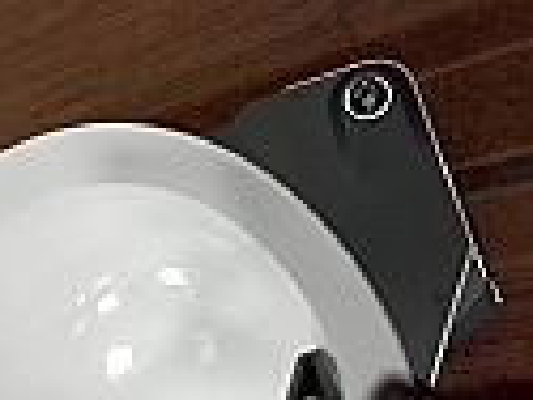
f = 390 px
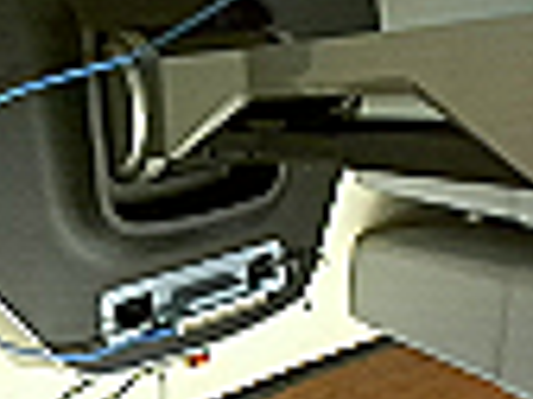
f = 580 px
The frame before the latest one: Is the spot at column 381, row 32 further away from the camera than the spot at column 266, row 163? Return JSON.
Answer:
{"value": true}
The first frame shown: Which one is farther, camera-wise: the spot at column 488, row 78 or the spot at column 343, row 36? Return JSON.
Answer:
{"value": "spot at column 343, row 36"}
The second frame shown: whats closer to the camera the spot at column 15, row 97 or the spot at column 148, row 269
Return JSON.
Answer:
{"value": "spot at column 15, row 97"}
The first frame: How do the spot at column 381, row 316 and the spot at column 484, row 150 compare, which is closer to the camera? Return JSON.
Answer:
{"value": "spot at column 381, row 316"}
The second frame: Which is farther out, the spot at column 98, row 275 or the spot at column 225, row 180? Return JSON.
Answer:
{"value": "spot at column 225, row 180"}
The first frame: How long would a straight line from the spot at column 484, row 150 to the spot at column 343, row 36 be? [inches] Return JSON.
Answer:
{"value_in": 13.0}
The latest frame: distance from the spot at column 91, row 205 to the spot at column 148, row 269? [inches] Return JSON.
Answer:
{"value_in": 3.5}
